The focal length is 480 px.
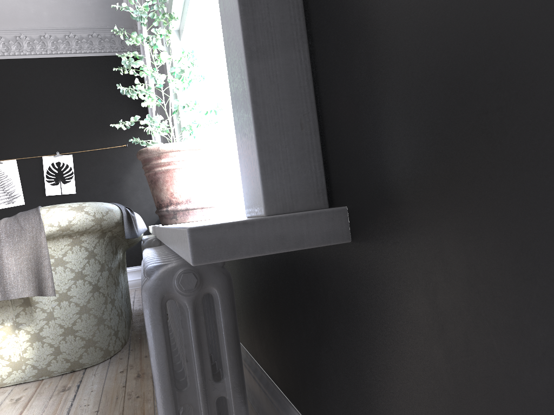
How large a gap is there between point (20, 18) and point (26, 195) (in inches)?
94.6

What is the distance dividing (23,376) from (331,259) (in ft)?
9.53

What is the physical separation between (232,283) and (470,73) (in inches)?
37.3

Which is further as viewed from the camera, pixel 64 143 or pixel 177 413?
pixel 64 143

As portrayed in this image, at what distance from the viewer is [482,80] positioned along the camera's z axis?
51 centimetres

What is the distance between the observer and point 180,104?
2.05m

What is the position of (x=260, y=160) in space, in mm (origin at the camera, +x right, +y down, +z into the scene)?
(-32, -110, 925)

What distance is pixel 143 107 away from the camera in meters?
7.32

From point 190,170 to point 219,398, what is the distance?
946mm

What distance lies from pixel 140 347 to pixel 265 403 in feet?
7.19

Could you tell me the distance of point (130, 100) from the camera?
7266 mm

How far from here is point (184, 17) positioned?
2216 mm

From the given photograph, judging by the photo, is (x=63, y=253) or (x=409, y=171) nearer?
(x=409, y=171)

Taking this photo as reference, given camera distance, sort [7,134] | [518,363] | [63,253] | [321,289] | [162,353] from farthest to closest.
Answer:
[7,134] → [63,253] → [162,353] → [321,289] → [518,363]

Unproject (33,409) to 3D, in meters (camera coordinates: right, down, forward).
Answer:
(-1.33, 1.05, 2.62)

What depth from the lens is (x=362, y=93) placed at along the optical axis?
0.78 m

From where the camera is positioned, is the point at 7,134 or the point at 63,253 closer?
the point at 63,253

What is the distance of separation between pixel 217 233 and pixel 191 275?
48 centimetres

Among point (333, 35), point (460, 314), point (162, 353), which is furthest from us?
point (162, 353)

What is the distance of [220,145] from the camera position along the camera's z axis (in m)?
2.61

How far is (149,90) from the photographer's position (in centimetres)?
220

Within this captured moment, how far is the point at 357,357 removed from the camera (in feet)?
3.06

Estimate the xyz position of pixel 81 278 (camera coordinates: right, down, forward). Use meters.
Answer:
(-1.34, 0.42, 3.30)
